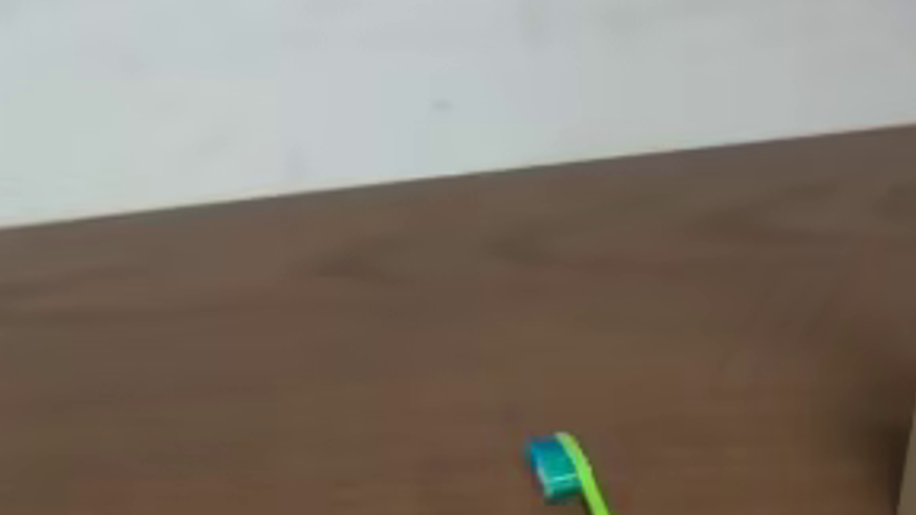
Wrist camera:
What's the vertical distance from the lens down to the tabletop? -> approx. 9.9 inches
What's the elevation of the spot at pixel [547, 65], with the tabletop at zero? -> approx. 2.4 inches
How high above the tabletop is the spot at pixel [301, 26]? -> approx. 3.8 inches
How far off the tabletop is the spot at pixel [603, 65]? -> approx. 2.2 inches
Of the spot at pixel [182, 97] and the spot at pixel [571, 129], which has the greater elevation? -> the spot at pixel [182, 97]
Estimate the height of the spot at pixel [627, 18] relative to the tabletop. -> approx. 3.3 inches
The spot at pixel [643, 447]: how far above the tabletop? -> approx. 0.0 inches
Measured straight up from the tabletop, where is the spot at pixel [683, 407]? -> approx. 0.0 inches
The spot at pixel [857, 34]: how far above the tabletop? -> approx. 2.3 inches
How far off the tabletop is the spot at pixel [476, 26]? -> approx. 3.4 inches
